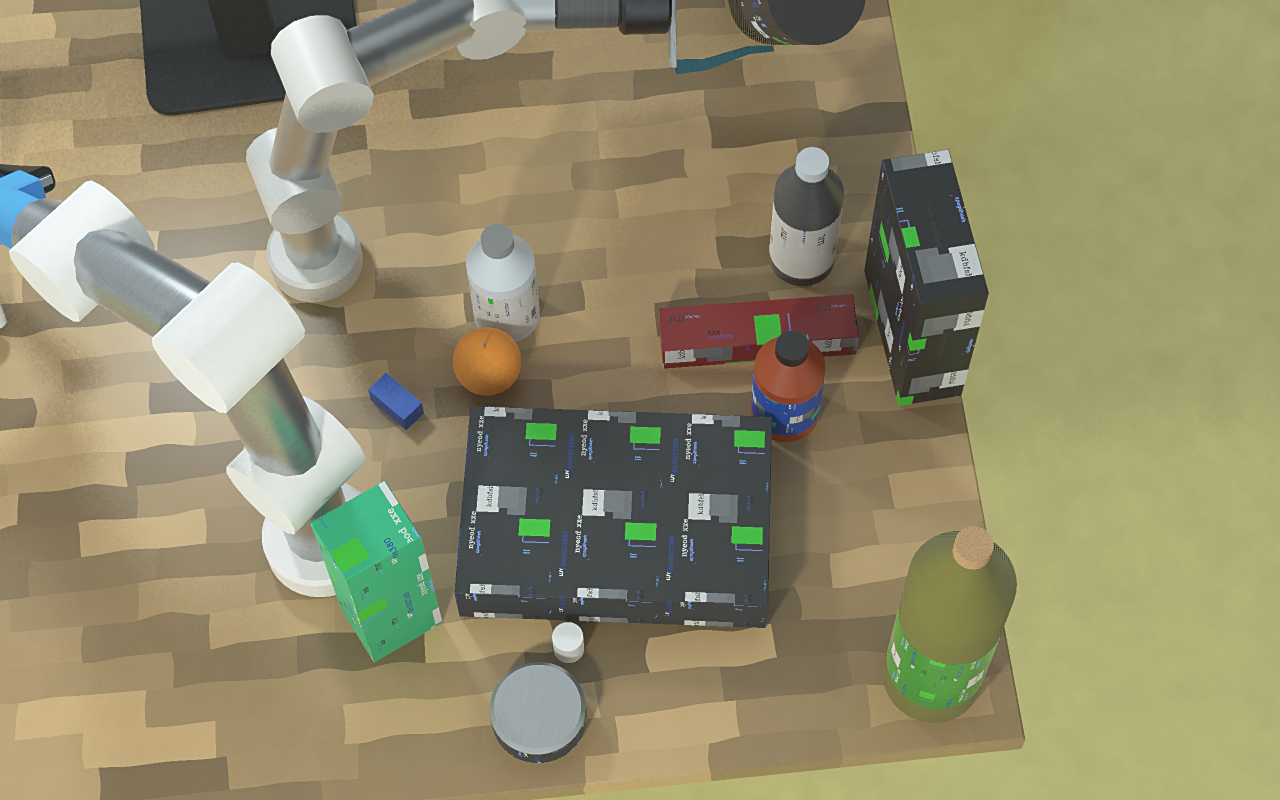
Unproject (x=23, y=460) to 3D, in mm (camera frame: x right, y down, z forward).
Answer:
(-582, 57, 2149)

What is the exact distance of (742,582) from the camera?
2025mm

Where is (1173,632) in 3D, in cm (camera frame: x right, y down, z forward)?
(71.7, 31.2, 305.8)

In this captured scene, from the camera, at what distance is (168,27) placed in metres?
2.353

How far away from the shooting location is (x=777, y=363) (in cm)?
205.5

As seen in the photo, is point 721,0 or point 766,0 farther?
point 721,0

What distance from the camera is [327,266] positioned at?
219.8 centimetres

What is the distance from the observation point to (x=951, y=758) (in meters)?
2.984

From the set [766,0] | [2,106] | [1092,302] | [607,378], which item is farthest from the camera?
[1092,302]

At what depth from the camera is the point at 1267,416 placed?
3.197 m

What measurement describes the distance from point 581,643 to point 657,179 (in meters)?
0.508

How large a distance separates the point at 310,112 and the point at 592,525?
1.455 feet

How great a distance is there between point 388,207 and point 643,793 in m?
1.025

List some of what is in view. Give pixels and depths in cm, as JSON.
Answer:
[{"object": "can", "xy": [538, 712], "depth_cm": 199.9}, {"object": "box", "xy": [615, 517], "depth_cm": 205.4}]

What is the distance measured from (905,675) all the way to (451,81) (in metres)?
0.797

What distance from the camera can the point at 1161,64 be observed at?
3.458m

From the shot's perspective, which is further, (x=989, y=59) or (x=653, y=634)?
(x=989, y=59)

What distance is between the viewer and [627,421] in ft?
6.876
